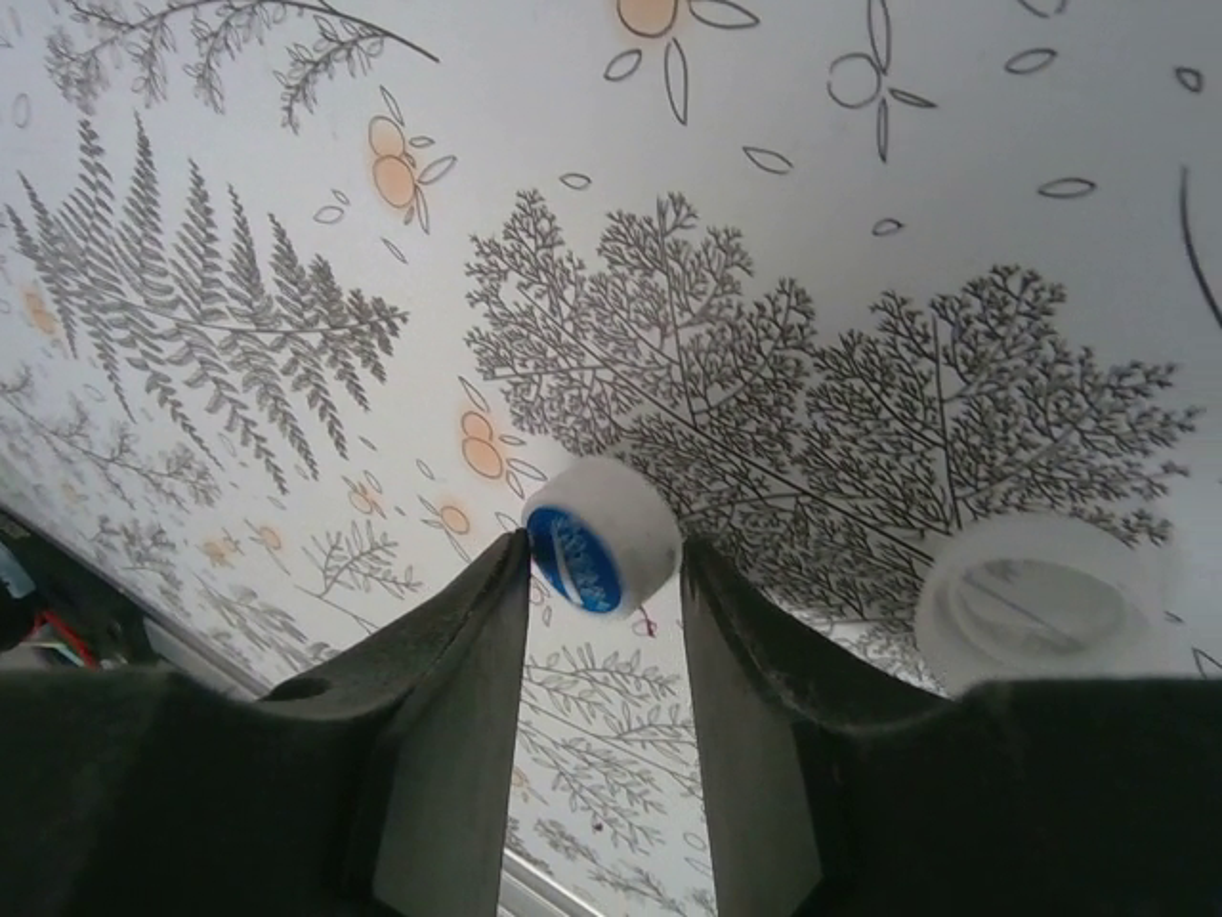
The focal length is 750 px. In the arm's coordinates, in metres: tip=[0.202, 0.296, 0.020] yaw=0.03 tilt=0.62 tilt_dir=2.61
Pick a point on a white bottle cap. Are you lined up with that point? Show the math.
White bottle cap: at (600, 526)
Going straight down, the gripper lands at: (605, 552)
Error right in the picture ≈ 0.004 m
Error up in the picture ≈ 0.014 m
Picture right, in the arm's axes = (cos(yaw), sin(yaw)) = (cos(0.03), sin(0.03)) = (1.000, 0.030)
Picture up, in the arm's axes = (-sin(yaw), cos(yaw)) = (-0.030, 1.000)
Move = error right × picture right + error up × picture up = 0.004 × (1.000, 0.030) + 0.014 × (-0.030, 1.000) = (0.004, 0.014) m
New position = tip + move = (0.202, 0.296) + (0.004, 0.014) = (0.206, 0.310) m
Length of the move = √(0.004² + 0.014²) = 0.015 m
Lined up (within 0.02 m)? 0.015 < 0.02, so yes
